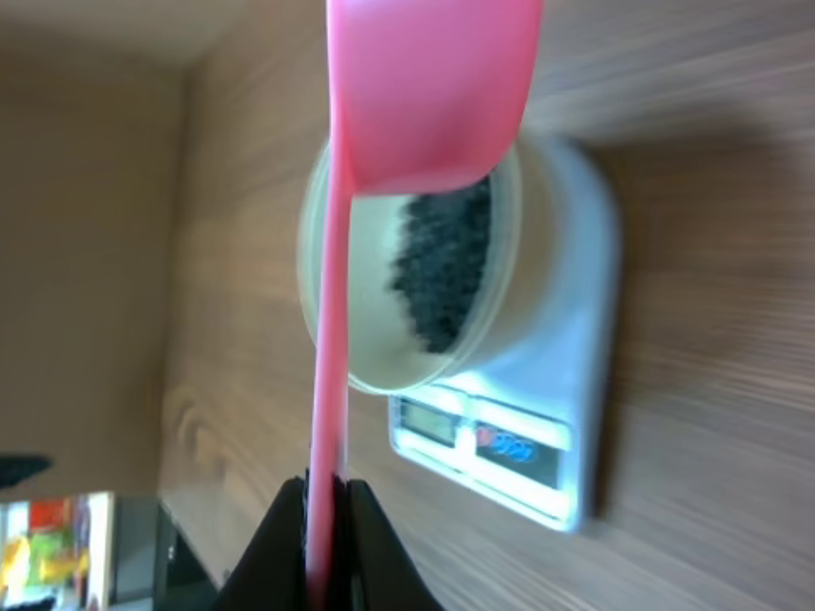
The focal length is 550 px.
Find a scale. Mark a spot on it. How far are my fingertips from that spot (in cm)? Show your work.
Where the fingertips would meet: pixel (327, 506), depth: about 9.5 cm
Scale: pixel (494, 426), depth: about 32.4 cm
Forward = object depth - fingertip depth = 32.4 - 9.5 = 22.9 cm
Right of the fingertips: about 9.8 cm
Down from the fingertips: about 3.7 cm
Straight-line distance = sqrt(forward^2 + right^2 + down^2) = sqrt(22.9^2 + 9.8^2 + 3.7^2) = 25.2 cm
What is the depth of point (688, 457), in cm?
25.1
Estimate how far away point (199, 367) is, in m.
0.852
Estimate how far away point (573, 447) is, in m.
0.281
